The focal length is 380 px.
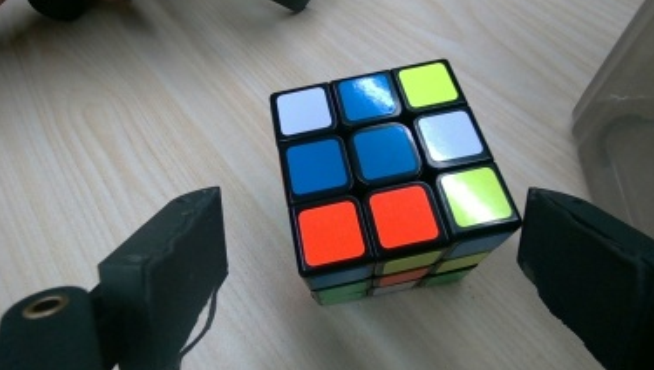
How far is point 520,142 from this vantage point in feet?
0.540

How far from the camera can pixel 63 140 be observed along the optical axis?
0.181m

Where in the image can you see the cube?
(388,177)

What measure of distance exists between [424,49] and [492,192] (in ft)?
0.394

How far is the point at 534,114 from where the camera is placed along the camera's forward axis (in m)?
0.170

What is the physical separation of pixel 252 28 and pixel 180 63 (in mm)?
42

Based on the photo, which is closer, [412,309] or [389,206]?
[389,206]

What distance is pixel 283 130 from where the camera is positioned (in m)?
0.108

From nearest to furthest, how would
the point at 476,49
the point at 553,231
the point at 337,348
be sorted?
the point at 553,231 < the point at 337,348 < the point at 476,49

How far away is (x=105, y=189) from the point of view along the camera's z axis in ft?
0.552

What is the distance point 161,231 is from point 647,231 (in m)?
0.172

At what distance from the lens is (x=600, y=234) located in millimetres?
69

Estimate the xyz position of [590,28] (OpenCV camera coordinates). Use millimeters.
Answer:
(136, -81, 190)

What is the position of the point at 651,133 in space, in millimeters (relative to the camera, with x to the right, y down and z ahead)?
(117, -18, 132)

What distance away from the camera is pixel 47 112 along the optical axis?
18.9cm

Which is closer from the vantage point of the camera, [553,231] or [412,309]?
[553,231]

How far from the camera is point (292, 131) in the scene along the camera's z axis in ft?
0.352

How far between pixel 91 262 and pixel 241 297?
6.4cm
